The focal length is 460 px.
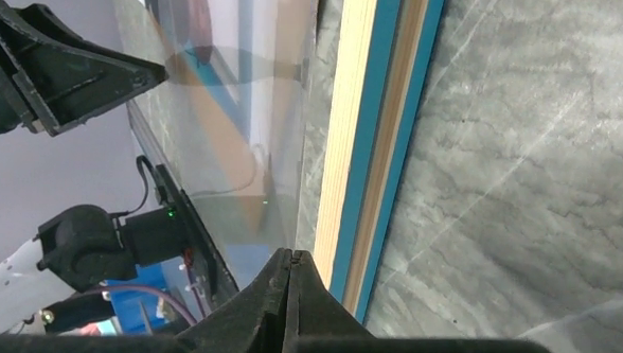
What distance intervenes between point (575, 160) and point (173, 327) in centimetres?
82.3

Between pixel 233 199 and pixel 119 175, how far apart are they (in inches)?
21.16

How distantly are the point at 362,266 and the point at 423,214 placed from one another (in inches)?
1.72

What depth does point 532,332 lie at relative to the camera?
0.129 metres

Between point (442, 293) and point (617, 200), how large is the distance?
0.242 feet

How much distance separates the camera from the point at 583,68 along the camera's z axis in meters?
0.100

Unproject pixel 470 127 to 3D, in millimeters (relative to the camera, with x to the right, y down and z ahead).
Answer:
(45, -14, 132)

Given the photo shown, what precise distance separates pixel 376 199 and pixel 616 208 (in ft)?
0.268

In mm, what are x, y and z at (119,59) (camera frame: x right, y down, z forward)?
(-154, -93, 372)

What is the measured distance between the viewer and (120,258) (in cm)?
48.9

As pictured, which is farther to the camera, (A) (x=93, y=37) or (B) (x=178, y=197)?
(A) (x=93, y=37)

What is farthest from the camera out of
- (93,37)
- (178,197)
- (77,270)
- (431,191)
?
(93,37)

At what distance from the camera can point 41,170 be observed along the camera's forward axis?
0.737m

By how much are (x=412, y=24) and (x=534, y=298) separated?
0.274ft

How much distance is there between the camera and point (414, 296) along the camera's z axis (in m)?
0.176

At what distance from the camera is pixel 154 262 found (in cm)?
52.6

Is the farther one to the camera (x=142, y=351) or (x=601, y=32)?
(x=601, y=32)

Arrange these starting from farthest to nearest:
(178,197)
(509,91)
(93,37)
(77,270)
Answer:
(93,37) → (178,197) → (77,270) → (509,91)

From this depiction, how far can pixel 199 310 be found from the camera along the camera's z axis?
2.147 feet

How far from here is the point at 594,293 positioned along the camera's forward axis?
0.359 feet

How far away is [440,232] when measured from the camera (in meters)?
0.154

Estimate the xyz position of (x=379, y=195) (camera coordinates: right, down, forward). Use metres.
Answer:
(0.025, 0.007, 0.168)

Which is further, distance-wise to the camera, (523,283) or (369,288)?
(369,288)
